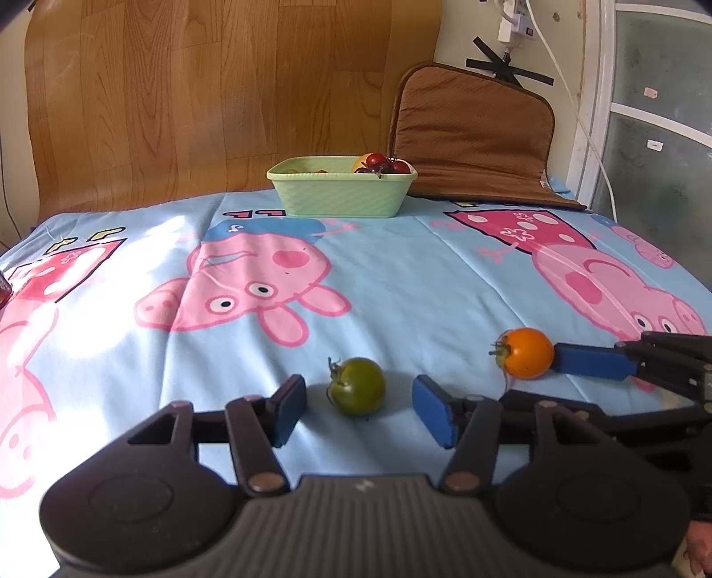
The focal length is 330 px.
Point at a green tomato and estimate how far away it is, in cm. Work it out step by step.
Location: (357, 388)
Edges: (356, 357), (356, 416)
Size in pixels = 416 - 357 = 59 px
True size ≈ 2.7 cm
Distance from the camera = focal length · true size / size in pixels = 330 · 2.7 / 59 = 15.1 cm
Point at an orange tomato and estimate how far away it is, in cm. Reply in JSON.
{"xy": [523, 352], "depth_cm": 16.7}
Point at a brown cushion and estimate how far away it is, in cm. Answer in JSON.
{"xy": [475, 135], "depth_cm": 54.4}
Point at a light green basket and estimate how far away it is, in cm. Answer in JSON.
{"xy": [339, 191], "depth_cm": 34.2}
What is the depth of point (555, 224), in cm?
41.0
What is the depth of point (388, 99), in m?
0.493
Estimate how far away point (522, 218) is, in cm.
41.7
